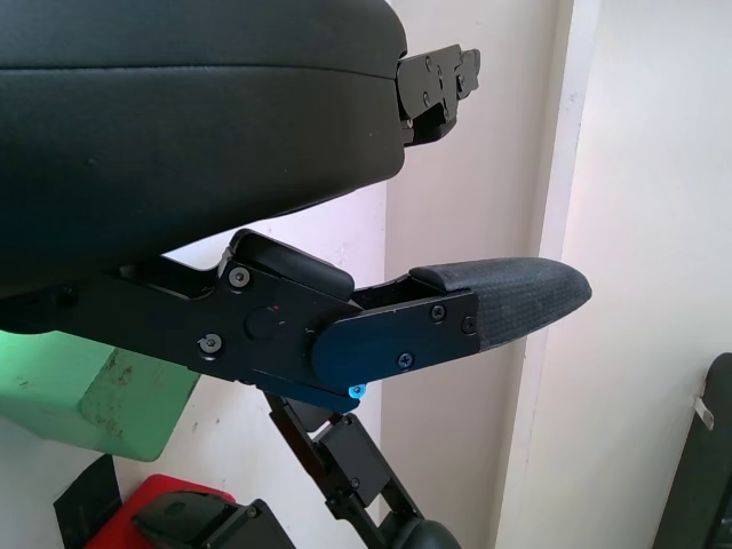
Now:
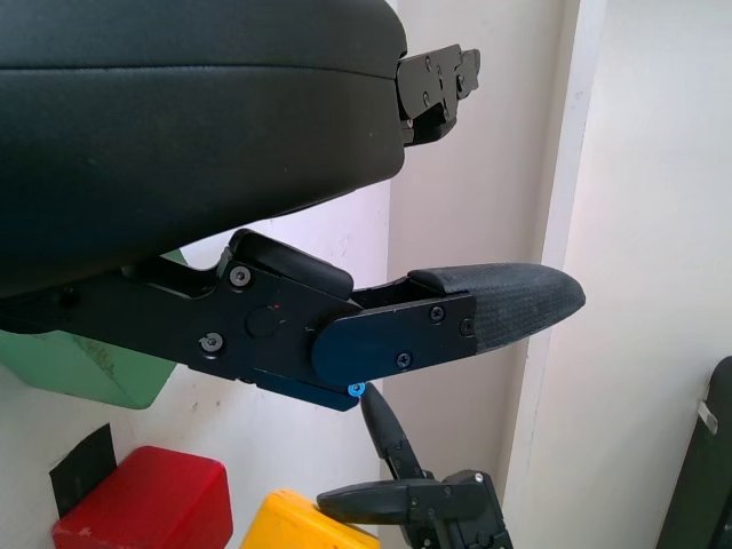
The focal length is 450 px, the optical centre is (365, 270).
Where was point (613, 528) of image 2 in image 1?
[612, 523]
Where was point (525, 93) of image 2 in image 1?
[520, 94]
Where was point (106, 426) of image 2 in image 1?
[109, 455]
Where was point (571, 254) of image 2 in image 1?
[568, 253]
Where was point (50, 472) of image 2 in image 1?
[54, 504]
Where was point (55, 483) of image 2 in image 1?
[59, 513]
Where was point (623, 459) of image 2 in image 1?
[621, 455]
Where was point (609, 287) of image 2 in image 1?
[605, 286]
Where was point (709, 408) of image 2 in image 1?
[705, 404]
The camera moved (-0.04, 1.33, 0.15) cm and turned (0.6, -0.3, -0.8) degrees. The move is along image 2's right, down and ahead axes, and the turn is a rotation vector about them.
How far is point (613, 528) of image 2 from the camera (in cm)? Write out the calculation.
In image 1: (612, 523)
Lens distortion: small
With the camera's turn undone = (612, 523) rotated by (-0.6, 0.3, 0.8) degrees = (613, 533)
Shift in y = 533 - 528 = 5 px, too small to triangulate
Estimated depth ≈ 95.9 cm
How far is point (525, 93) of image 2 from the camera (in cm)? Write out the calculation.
In image 1: (520, 94)
Lens distortion: small
With the camera's turn undone = (520, 94) rotated by (-0.6, 0.3, 0.8) degrees = (524, 101)
Shift in y = 101 - 93 = 8 px, too small to triangulate
Estimated depth ≈ 70.9 cm
